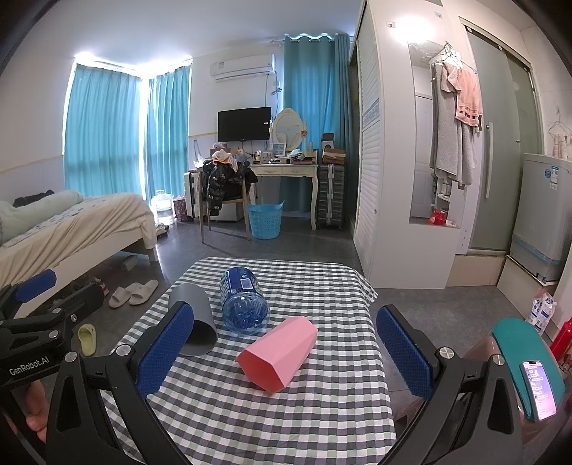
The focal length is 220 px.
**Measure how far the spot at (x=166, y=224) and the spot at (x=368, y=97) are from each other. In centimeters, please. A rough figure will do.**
approximately 260cm

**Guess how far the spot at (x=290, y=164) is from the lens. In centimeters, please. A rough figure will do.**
approximately 225cm

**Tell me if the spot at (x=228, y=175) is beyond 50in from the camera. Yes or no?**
yes

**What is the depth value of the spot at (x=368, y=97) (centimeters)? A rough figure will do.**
approximately 133cm

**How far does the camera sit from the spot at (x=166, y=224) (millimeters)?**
approximately 2518mm

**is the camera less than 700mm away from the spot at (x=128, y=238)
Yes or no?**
no

